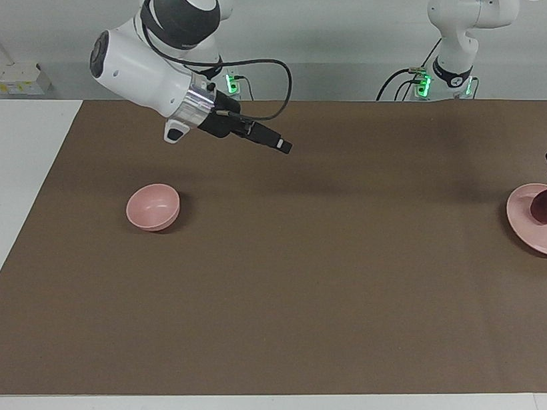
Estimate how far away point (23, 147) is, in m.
1.113
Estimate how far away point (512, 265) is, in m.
0.929
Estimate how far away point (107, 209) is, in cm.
100.5
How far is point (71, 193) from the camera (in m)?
1.031
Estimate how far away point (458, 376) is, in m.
0.795
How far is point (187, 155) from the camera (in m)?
1.109
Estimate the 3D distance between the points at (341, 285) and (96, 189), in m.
0.665
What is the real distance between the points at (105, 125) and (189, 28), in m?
0.715
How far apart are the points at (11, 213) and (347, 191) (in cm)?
82.5
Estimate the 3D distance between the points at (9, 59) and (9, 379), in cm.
162.2
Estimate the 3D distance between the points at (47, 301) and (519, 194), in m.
1.113
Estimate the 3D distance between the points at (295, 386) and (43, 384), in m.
0.479
